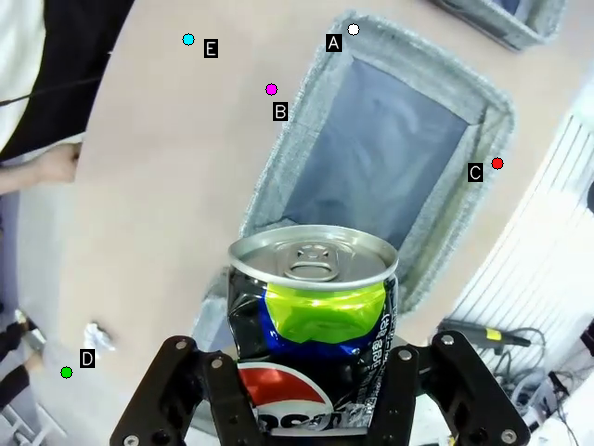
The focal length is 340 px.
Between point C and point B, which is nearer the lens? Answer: Should be point C.
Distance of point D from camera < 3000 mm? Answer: Yes
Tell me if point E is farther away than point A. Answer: Yes
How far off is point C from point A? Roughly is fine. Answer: 210 mm
